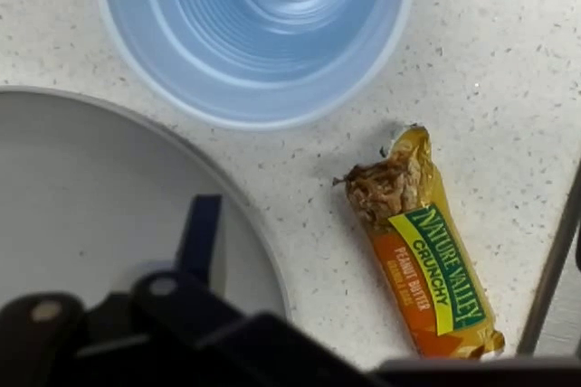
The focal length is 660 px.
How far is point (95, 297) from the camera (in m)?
0.36
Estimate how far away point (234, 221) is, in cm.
33.0
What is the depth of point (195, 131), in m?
0.33
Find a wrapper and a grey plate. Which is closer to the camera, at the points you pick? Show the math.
Wrapper: at (395, 192), depth ≈ 30.0 cm
Grey plate: at (13, 193), depth ≈ 34.6 cm
Depths: 30.0 < 34.6
Answer: wrapper
